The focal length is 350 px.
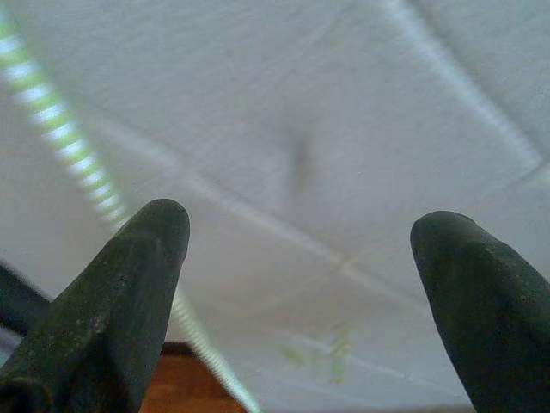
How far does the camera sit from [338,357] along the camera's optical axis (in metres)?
0.339

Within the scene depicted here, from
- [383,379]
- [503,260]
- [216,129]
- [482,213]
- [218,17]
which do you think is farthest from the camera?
[383,379]

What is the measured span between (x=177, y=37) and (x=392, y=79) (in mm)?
75

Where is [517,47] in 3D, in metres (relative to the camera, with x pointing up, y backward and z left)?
(0.051, -0.108, -0.079)

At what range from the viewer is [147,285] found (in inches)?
2.76

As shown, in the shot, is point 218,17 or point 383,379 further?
point 383,379

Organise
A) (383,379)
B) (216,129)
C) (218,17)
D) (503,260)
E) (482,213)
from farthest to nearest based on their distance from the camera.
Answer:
(383,379)
(482,213)
(216,129)
(218,17)
(503,260)

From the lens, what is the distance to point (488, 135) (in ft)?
0.443

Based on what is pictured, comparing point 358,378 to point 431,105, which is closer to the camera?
point 431,105

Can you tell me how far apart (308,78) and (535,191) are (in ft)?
0.391

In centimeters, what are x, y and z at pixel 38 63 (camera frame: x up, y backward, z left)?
(5.3, -12.6, 8.4)

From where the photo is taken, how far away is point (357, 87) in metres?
0.124

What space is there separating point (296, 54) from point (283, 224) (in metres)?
0.093

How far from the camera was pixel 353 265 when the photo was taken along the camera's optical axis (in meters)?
0.212

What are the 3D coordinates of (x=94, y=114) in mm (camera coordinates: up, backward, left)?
(38, -142, 72)

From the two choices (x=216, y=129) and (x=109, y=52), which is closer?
(x=109, y=52)

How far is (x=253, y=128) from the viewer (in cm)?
14.2

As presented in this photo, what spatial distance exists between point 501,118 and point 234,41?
0.103 metres

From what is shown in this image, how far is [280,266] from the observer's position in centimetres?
22.0

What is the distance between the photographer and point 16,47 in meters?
0.122

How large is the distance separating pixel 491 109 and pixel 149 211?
0.125 meters

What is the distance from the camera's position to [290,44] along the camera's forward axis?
4.52 inches
